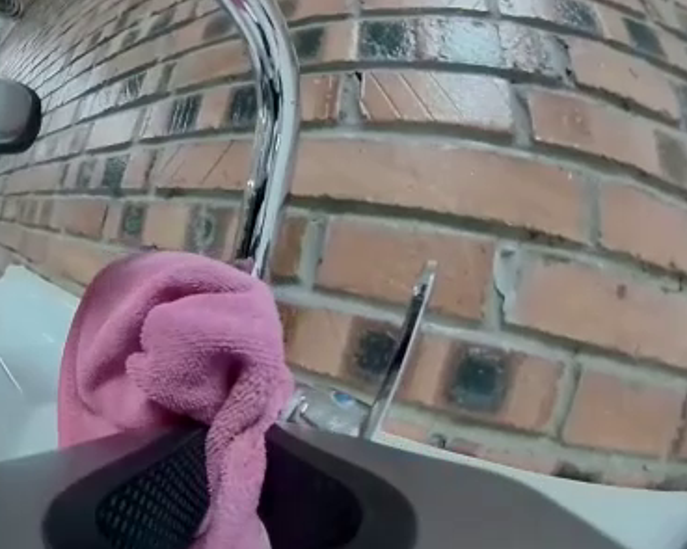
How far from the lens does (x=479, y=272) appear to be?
186 millimetres

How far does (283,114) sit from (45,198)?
0.472m

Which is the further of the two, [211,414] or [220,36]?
[220,36]

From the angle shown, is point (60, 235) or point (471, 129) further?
point (60, 235)

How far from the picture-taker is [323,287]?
20.0 centimetres

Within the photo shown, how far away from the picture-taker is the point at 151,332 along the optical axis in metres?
0.074

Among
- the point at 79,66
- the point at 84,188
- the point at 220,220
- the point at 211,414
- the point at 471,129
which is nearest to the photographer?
the point at 211,414

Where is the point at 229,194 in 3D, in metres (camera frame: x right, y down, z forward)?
(-0.092, -0.069, 0.218)

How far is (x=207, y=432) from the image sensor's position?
7.9 cm

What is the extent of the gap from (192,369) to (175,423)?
2.4 cm

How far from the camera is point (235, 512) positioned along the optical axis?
73 millimetres

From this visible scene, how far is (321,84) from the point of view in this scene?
0.699 feet

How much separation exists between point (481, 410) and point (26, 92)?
28.5 centimetres

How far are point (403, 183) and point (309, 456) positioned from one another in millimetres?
175

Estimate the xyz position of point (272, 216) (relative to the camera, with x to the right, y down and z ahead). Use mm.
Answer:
(-33, -29, 134)

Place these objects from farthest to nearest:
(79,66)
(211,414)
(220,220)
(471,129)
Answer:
(79,66)
(220,220)
(471,129)
(211,414)

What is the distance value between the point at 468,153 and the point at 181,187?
0.781ft

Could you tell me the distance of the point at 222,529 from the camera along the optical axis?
0.070m

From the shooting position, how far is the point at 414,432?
0.183 meters

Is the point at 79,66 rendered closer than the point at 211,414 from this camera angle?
No

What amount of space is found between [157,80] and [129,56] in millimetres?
118

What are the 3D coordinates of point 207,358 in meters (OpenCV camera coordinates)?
(-0.040, 0.026, 0.076)

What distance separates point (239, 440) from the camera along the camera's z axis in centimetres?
7.9
